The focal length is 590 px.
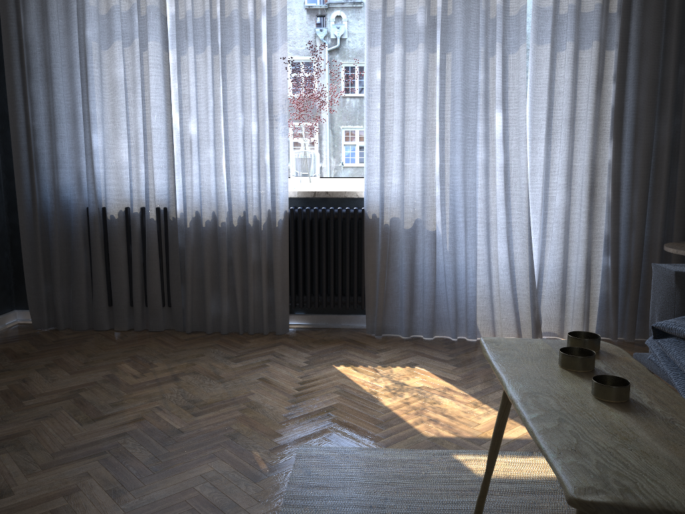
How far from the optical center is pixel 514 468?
191cm

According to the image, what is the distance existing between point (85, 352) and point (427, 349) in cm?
182

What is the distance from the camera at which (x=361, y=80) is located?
3.64 metres

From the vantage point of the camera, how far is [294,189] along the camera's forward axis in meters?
3.56

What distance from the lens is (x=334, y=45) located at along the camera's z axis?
11.9ft

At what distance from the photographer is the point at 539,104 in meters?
3.22

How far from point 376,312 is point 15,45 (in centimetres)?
255

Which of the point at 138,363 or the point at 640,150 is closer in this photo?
the point at 138,363

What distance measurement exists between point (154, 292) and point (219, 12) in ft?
5.31

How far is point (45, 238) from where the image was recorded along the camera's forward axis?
355cm

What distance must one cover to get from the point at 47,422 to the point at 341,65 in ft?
8.34

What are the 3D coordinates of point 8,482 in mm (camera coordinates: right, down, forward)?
(-1034, 667, 1835)

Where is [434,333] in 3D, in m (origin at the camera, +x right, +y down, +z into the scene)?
(0.53, 0.39, 3.43)

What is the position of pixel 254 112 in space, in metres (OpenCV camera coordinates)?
(-0.49, -0.86, 3.32)

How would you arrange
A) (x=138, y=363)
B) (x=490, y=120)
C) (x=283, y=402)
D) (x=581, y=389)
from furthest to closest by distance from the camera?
(x=490, y=120) > (x=138, y=363) > (x=283, y=402) > (x=581, y=389)

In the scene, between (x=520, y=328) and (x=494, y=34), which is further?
(x=520, y=328)

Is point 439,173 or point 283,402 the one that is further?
point 439,173

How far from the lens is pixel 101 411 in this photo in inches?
93.7

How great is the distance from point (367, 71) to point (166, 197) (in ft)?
4.45

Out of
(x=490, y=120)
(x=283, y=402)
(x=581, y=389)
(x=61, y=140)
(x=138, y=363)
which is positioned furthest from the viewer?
(x=61, y=140)

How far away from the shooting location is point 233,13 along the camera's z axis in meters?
3.25

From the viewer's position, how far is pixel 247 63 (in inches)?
127

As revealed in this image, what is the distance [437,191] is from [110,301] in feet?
6.71
